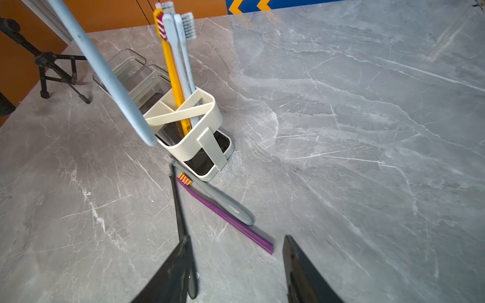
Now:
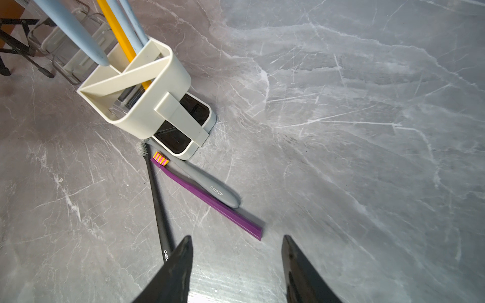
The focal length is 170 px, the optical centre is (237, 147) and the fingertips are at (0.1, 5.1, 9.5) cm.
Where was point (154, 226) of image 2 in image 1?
[175, 239]
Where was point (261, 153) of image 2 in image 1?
[271, 179]
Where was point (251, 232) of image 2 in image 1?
[264, 247]
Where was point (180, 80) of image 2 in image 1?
[216, 119]
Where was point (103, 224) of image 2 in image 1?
[127, 236]
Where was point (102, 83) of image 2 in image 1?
[159, 117]
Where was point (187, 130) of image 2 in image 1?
[212, 156]
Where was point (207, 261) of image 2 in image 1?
[223, 273]
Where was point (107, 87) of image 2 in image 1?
[161, 120]
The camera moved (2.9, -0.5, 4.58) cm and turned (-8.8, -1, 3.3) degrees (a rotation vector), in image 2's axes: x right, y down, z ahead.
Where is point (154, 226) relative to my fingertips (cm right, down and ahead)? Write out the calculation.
Same point in image 1: (175, 239)
Lens distortion: small
With the camera's turn undone = (175, 239) rotated by (8.8, 1, -3.3) degrees = (187, 210)
Shift in x = 187 - 154 = 33 px
Pixels from centre = 187 - 237 = -50 px
Depth = (focal length * move right - pixels from centre * move ahead) / shift = (170 * 2.9 - (-50) * 4.58) / 33 = (493 - (-229)) / 33 = 722 / 33 = 21.9 cm
Right of the camera ≈ -10.7 cm
Down from the camera ≈ 9.4 cm
From the fingertips = (right, down, depth) - fingertips = (-10.7, 9.4, 21.9) - (0.1, 5.1, 9.5) = (-10.8, 4.3, 12.4) cm
Between the fingers? no
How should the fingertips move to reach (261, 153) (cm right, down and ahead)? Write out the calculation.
Same point in image 1: (271, 179)
Lens distortion: small
With the camera's turn undone = (271, 179) rotated by (8.8, 1, -3.3) degrees = (275, 151)
Shift in x = 275 - 261 = 14 px
Pixels from centre = 275 - 237 = 38 px
Depth = (focal length * move right - pixels from centre * move ahead) / shift = (170 * 2.9 - 38 * 4.58) / 14 = (493 - 174.04) / 14 = 318.96 / 14 = 22.8 cm
Right of the camera = (x - centre x) * depth / focal length = (261 - 237) * 22.8 / 170 = 3.2 cm
Down from the camera = (y - centre y) * depth / focal length = (153 - 147) * 22.8 / 170 = 0.8 cm
From the fingertips = (right, down, depth) - fingertips = (3.2, 0.8, 22.8) - (0.1, 5.1, 9.5) = (3.1, -4.3, 13.3) cm
Between the fingers? no
